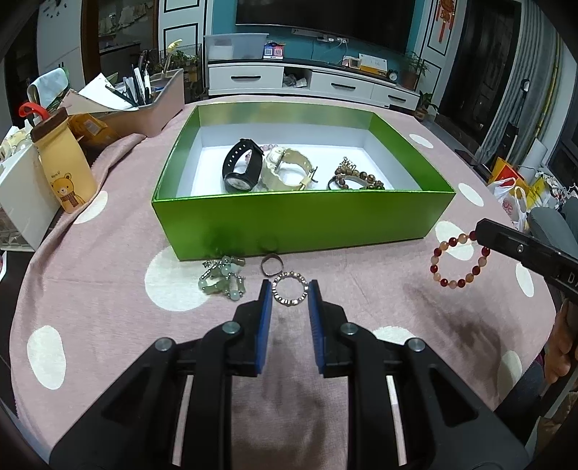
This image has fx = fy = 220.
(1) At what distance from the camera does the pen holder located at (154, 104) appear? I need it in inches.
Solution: 11.7 in
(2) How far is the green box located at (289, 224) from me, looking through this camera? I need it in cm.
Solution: 17.4 cm
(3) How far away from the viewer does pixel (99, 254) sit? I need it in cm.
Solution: 17.5 cm
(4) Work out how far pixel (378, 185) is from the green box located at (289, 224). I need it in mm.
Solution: 169 mm
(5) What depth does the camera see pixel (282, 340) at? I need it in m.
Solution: 0.156 m
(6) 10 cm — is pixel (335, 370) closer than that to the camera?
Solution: yep
